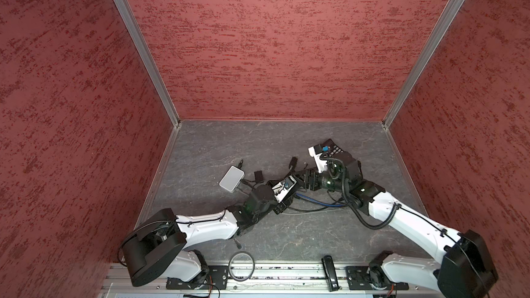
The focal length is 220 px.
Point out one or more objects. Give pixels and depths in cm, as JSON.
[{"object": "black ethernet cable", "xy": [244, 180], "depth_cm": 98.0}, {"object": "blue ethernet cable", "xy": [305, 197], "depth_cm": 94.7}, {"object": "black power adapter with cord", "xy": [258, 175], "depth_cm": 100.7}]
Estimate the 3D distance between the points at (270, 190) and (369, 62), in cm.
75.5
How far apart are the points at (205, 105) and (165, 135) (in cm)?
26.5
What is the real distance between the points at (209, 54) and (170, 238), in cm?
78.0
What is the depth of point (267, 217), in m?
0.89
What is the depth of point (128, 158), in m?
0.87
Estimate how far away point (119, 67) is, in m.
0.82
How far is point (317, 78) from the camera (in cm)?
105.6
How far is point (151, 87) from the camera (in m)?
1.04
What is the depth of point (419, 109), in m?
1.02
